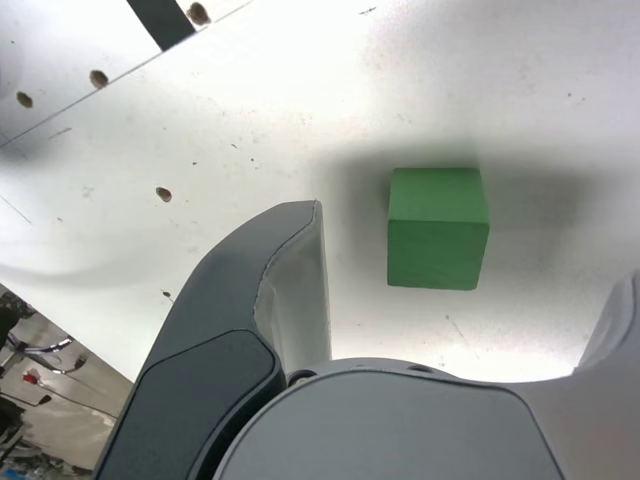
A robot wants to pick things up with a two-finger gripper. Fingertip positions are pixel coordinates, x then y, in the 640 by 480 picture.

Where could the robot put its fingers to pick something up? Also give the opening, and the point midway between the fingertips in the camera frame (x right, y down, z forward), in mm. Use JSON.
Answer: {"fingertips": [[367, 212], [502, 216]], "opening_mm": 62, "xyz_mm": [55, -13, 186]}

